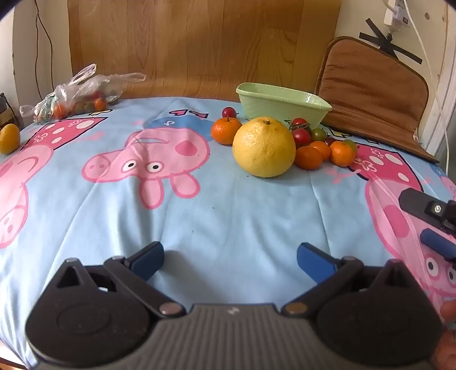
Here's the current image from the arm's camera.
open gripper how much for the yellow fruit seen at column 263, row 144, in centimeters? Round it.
Around 6 cm.
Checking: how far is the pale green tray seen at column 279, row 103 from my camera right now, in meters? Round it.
Around 0.32 m.
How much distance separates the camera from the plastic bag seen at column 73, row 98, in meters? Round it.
Around 0.35 m.
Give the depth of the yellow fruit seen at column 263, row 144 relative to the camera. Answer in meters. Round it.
Around 0.20 m.
